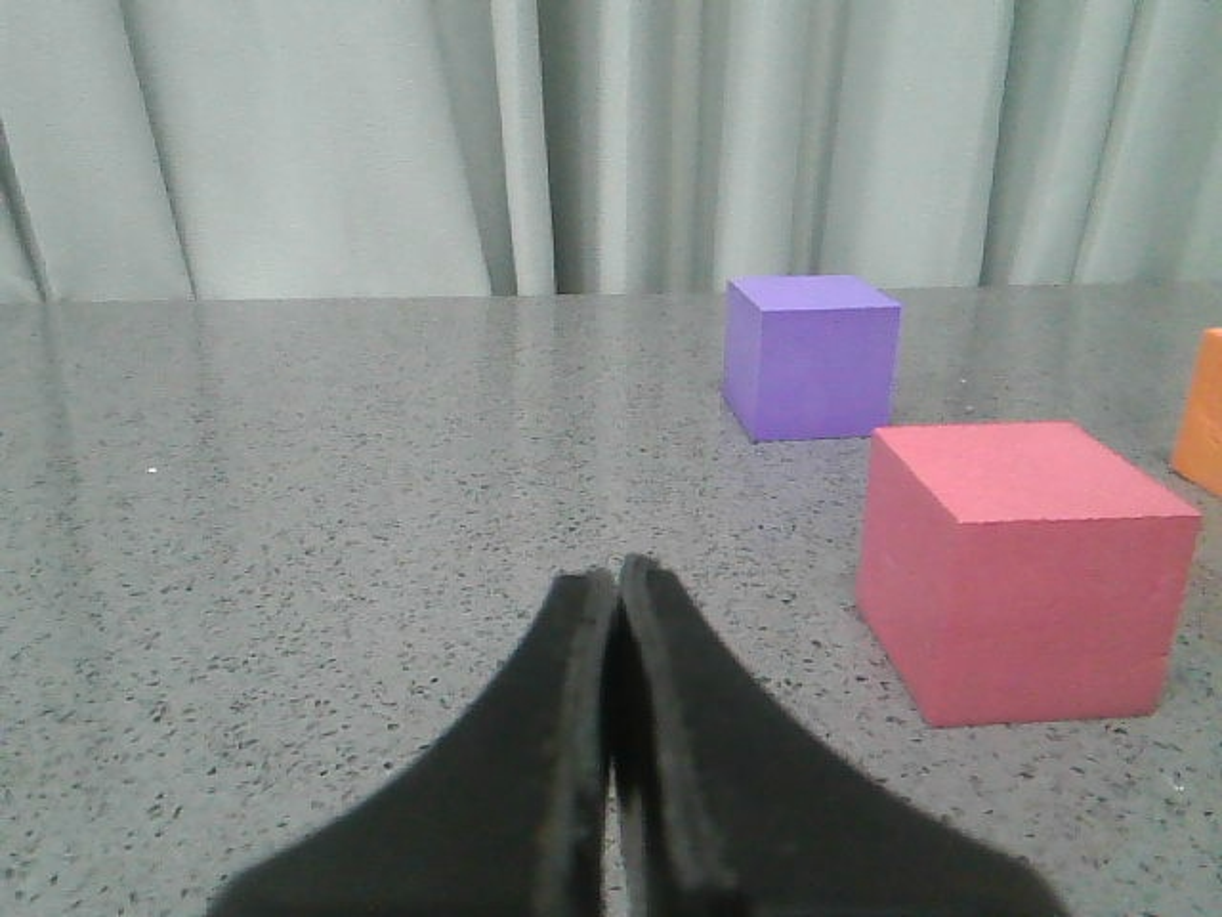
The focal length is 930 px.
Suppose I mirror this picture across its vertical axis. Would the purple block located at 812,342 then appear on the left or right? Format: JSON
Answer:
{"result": "left"}
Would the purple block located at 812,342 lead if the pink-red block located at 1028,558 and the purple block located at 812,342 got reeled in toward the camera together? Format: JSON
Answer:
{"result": "no"}
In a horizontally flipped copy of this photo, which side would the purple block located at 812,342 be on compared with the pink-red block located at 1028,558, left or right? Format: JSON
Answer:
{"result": "right"}
